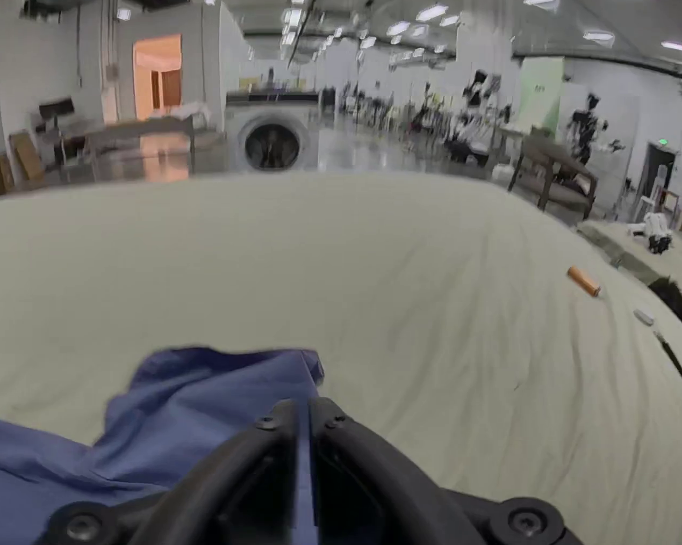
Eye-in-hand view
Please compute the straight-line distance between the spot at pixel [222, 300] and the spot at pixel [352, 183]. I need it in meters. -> ~0.56 metres.
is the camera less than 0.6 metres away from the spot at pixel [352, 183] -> No.
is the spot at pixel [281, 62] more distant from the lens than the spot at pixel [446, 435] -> Yes.
